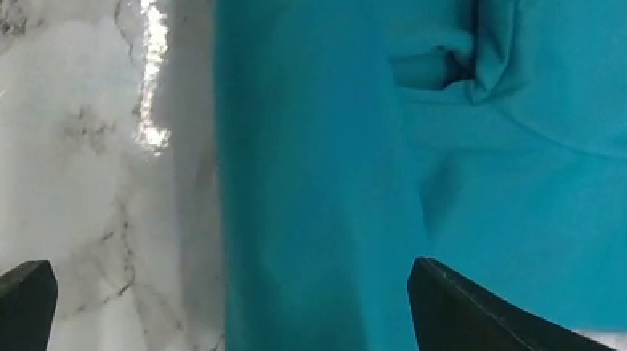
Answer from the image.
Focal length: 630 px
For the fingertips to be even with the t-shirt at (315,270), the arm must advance 17 millimeters.
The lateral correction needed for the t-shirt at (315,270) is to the right.
